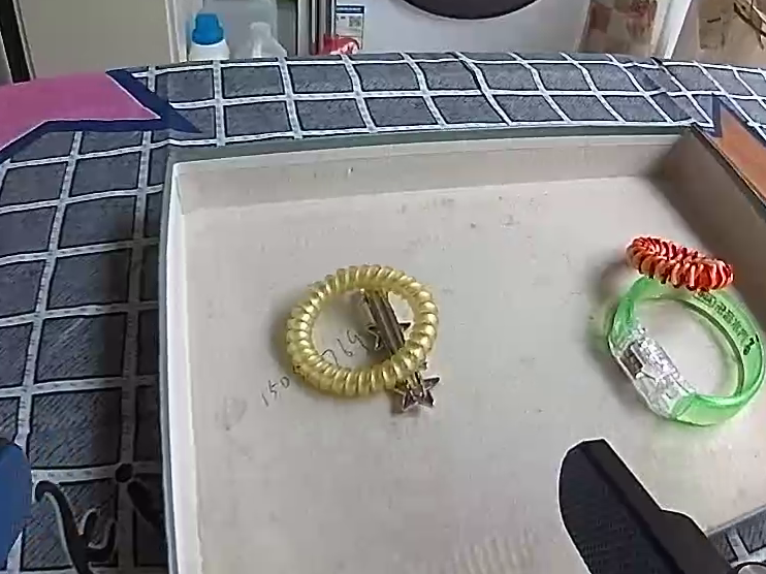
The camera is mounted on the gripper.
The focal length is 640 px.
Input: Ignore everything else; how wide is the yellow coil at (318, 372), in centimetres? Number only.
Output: 6
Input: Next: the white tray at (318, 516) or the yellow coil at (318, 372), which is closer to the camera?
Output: white tray
